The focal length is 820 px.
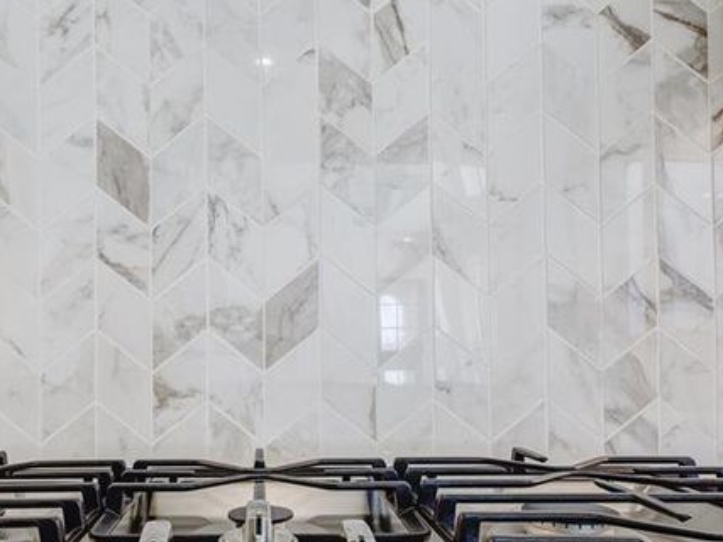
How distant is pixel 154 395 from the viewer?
1023 mm

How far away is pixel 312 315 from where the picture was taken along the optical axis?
106cm

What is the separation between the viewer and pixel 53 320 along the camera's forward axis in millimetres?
1015

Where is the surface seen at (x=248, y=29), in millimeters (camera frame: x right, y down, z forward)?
(-150, -311, 1077)

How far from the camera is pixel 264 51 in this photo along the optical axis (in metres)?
1.08

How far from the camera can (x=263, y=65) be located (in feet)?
3.53

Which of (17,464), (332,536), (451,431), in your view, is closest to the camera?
(332,536)

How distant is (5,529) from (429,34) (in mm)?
790

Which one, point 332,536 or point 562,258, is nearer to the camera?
point 332,536

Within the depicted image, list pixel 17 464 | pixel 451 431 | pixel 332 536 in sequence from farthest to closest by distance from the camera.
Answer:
pixel 451 431, pixel 17 464, pixel 332 536

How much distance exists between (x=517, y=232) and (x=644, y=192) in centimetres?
17

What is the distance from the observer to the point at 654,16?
1147mm

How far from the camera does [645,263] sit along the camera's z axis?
112cm

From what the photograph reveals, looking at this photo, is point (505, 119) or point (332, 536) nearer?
point (332, 536)

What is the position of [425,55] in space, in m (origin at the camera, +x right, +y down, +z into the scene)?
(0.08, -0.28, 1.11)

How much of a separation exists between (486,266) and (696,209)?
28 cm

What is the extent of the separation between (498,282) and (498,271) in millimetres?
13

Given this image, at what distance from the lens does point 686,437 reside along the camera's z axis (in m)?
1.11

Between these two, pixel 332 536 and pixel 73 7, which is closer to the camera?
pixel 332 536

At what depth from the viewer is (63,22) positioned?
105 cm

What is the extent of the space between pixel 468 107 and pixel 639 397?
0.44m

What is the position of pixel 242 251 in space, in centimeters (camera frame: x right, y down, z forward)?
(-16, -2, 105)

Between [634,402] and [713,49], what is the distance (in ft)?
1.54
